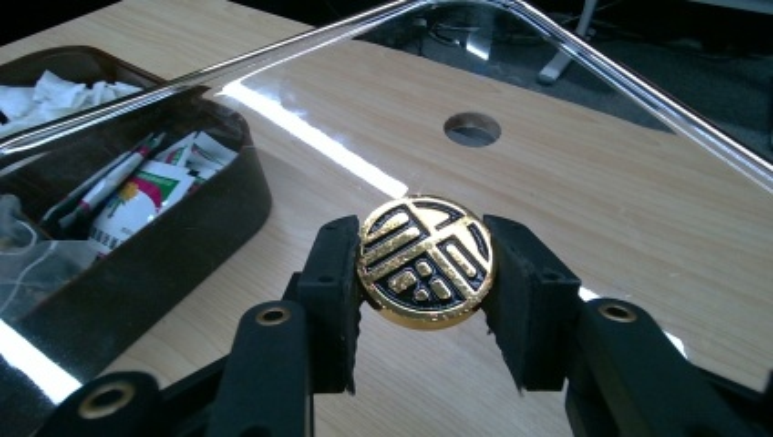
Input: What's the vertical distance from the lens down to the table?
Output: 8.6 inches
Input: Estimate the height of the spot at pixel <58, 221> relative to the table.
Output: 1.9 inches
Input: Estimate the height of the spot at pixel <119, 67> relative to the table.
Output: 2.3 inches
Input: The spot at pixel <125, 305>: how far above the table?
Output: 1.2 inches
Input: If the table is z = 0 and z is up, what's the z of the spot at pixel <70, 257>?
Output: 2.2 inches
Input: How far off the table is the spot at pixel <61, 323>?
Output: 1.9 inches
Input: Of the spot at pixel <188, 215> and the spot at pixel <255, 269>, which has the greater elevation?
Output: The spot at pixel <188, 215>
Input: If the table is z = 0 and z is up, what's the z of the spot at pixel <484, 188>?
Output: 0.0 inches
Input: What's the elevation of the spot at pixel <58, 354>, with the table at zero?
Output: 1.3 inches
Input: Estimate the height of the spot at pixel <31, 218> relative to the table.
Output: 2.2 inches
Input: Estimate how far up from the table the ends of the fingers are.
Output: 5.0 inches
